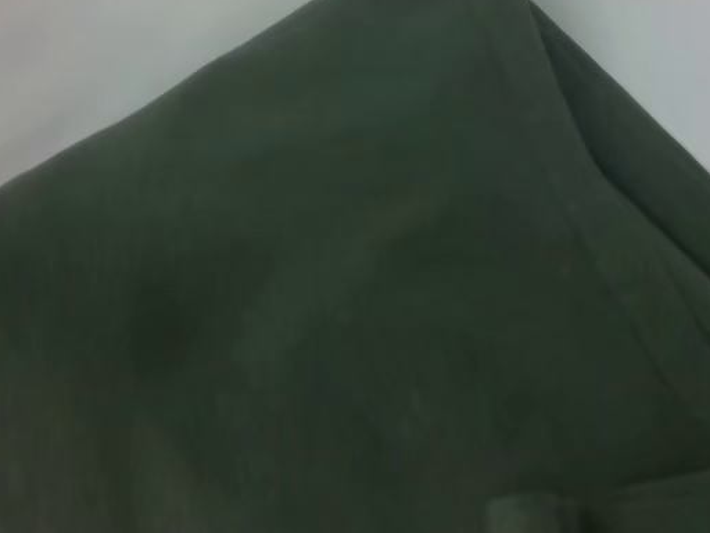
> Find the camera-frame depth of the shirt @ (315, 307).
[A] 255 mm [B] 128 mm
A
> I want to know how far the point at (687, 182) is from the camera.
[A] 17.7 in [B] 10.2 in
B
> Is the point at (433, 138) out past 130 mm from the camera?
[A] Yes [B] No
A
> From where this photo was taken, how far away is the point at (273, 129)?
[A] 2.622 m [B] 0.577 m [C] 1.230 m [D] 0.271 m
D
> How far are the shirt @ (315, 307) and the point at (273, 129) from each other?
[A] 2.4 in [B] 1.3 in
A
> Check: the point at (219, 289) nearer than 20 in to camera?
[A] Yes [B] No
A
